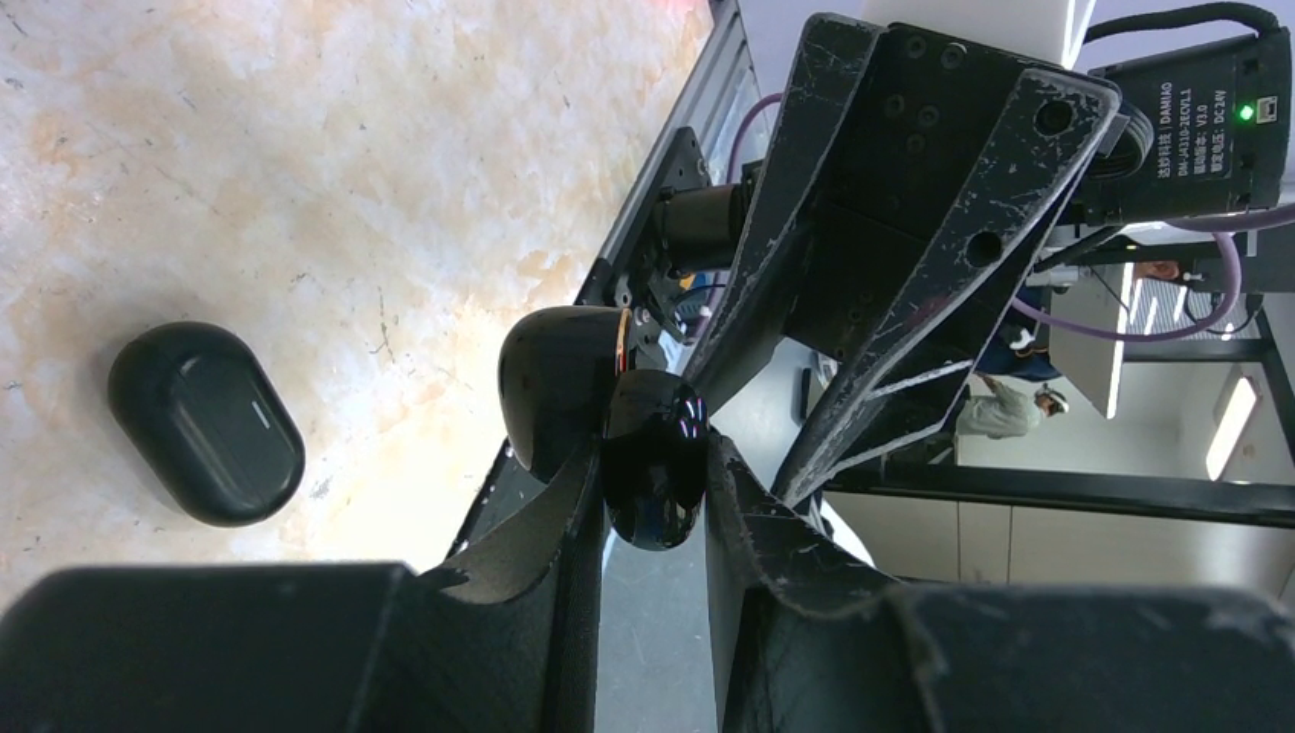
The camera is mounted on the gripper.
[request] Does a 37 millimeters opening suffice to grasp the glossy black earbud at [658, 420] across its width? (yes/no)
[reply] yes
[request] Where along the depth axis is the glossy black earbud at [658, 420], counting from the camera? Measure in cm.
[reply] 12.8 centimeters
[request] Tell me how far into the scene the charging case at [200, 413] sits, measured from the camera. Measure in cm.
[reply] 18.6 centimeters
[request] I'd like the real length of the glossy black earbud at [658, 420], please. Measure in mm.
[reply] 37 millimeters
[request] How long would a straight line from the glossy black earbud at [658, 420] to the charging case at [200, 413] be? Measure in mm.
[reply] 143 millimeters
